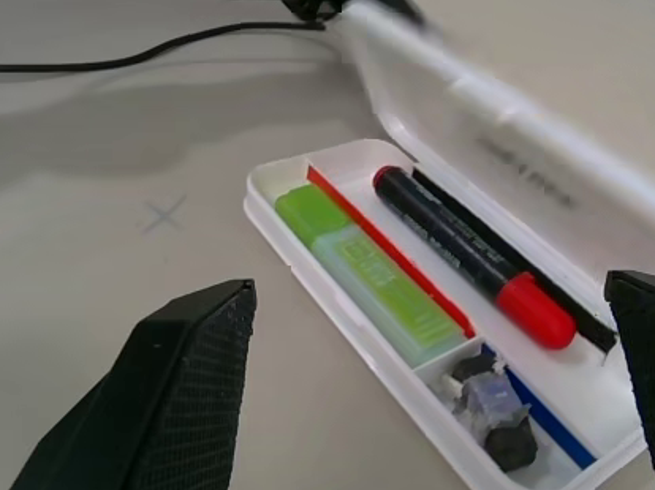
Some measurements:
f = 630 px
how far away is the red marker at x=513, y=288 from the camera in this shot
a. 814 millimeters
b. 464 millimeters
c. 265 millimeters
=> c.
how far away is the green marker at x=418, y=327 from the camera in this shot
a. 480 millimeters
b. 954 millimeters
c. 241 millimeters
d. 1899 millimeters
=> c.
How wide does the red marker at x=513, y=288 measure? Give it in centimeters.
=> 1.8 centimeters.
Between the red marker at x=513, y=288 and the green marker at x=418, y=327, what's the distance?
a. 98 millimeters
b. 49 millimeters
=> b.
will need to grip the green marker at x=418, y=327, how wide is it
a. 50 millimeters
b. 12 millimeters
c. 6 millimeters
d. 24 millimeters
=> d.
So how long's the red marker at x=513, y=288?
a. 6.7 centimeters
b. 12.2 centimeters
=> b.
